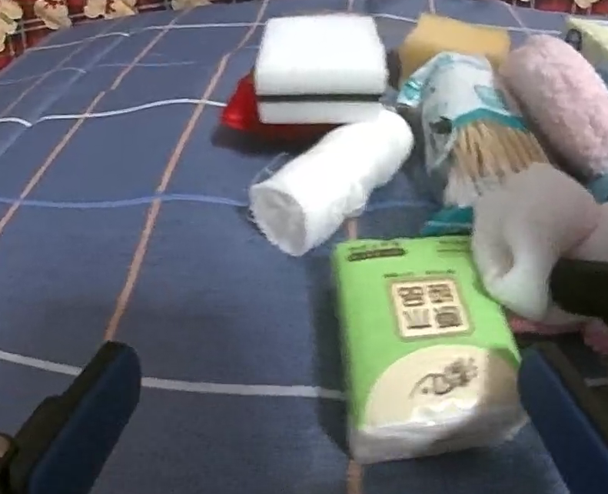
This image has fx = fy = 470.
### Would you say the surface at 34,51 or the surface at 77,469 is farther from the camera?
surface at 34,51

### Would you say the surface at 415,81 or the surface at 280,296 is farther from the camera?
surface at 415,81

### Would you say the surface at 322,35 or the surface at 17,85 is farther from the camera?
surface at 17,85

